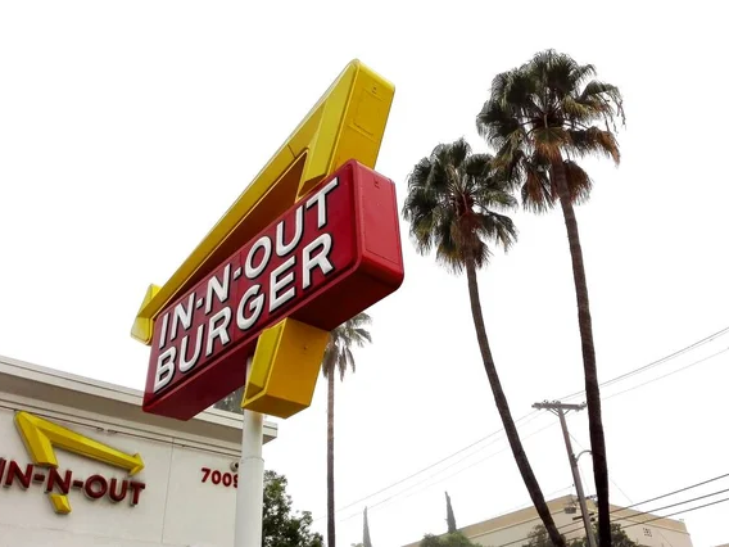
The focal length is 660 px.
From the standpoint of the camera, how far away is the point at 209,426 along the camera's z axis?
35.2ft

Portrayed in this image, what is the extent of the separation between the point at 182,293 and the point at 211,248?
2.48ft

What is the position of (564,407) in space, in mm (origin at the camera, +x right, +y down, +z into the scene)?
(8393, 5638, 27579)

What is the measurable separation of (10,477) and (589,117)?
14.6m

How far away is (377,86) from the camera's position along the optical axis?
559 centimetres

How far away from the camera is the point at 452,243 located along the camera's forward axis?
61.9 ft

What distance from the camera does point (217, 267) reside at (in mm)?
6241

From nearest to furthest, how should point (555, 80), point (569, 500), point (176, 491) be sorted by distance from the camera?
point (176, 491)
point (555, 80)
point (569, 500)

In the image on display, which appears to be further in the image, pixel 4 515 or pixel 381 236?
pixel 4 515

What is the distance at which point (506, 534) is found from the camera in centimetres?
5298

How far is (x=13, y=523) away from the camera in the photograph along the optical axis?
8423 millimetres

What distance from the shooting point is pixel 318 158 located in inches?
214

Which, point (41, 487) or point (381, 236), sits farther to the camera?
point (41, 487)

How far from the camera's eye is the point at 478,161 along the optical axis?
19290mm

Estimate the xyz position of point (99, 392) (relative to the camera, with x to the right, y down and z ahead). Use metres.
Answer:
(-3.85, 1.73, 9.55)

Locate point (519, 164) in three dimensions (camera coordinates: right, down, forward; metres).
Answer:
(4.15, -2.91, 17.59)

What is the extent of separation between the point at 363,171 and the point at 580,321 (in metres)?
10.5

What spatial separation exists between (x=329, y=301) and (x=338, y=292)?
5.2 inches

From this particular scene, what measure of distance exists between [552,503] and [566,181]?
41521mm

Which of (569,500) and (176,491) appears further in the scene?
(569,500)

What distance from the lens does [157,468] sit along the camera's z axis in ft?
33.1

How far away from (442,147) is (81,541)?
48.5 feet

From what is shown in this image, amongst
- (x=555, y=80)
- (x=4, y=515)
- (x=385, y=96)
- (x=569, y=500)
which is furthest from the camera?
(x=569, y=500)
